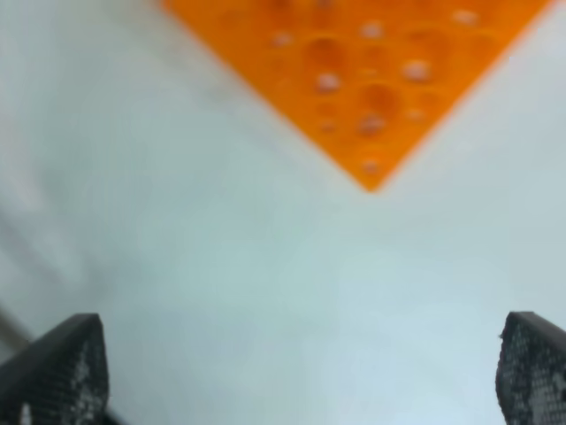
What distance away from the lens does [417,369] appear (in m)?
0.330

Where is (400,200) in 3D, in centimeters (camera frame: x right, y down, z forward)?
(7.3, -0.9, 32.8)

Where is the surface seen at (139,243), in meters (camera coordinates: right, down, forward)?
(-0.092, 0.018, 0.345)

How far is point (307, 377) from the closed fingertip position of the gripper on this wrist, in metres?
0.230

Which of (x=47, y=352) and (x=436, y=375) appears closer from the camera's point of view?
(x=47, y=352)

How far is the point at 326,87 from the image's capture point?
0.277 meters

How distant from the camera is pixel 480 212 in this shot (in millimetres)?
322

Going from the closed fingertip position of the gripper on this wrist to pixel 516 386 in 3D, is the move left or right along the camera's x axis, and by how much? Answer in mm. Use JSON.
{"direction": "right", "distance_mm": 44}

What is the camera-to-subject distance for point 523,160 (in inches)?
12.53

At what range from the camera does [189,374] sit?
1.140ft

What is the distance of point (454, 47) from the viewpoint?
0.894 feet

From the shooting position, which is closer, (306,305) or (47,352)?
(47,352)

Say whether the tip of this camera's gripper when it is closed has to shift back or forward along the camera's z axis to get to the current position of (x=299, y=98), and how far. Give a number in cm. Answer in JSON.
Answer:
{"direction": "forward", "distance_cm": 16.0}

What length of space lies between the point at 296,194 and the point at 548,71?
16.4 cm

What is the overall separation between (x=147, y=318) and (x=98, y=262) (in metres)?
0.048

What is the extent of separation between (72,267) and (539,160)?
0.973 ft

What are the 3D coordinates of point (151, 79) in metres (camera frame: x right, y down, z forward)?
(-0.079, -0.084, 0.328)

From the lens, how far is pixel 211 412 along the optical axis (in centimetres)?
34.7

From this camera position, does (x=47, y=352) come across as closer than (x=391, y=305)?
Yes

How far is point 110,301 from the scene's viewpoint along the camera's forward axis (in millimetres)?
350

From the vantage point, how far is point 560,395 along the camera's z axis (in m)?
0.097

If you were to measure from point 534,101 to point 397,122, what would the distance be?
0.312 ft

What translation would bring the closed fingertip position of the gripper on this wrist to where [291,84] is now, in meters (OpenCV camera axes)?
(0.001, -0.099, 0.158)

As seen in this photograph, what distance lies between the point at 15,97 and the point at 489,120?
29.2 centimetres

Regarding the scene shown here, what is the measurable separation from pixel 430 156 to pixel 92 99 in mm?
212
